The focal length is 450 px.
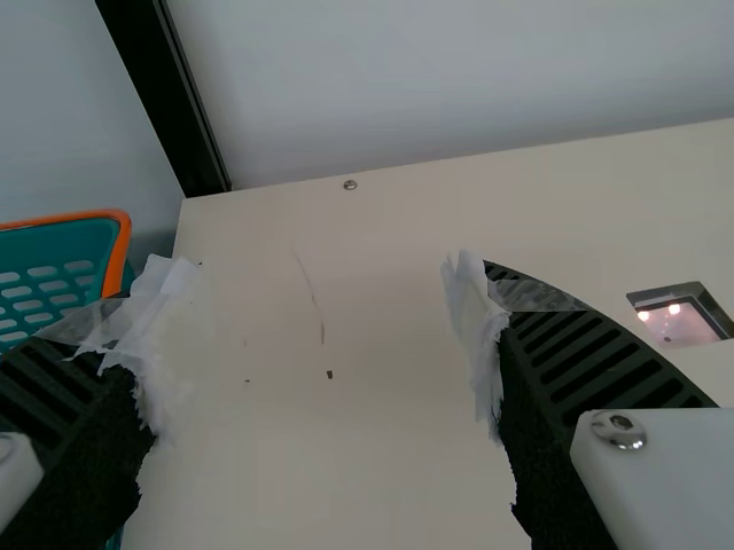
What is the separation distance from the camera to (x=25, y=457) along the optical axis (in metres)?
0.068

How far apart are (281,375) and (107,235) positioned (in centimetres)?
18.1

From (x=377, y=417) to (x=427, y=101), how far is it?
1.052 ft

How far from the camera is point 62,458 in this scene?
73 millimetres

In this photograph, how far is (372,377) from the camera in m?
0.310

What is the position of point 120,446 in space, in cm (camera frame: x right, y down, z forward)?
(-4.9, 3.5, 8.8)

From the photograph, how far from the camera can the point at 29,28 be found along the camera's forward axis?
356 millimetres

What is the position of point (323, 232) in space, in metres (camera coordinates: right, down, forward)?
(-0.038, -0.032, 0.400)

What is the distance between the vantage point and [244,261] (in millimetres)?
382

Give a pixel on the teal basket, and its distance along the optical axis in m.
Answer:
(52, 280), 0.391 m

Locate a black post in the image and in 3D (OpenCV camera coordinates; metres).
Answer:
(172, 103), at (-0.163, -0.138, 0.372)

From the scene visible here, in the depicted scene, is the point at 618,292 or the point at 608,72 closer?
the point at 618,292

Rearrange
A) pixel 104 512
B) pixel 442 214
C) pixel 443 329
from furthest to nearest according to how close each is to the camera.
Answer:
pixel 442 214, pixel 443 329, pixel 104 512

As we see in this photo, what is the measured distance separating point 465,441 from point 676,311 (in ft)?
0.647

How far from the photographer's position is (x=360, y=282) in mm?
363

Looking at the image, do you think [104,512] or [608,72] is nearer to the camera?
[104,512]

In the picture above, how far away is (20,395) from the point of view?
0.080 meters

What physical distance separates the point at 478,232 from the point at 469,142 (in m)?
0.153

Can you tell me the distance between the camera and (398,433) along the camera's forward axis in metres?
0.285
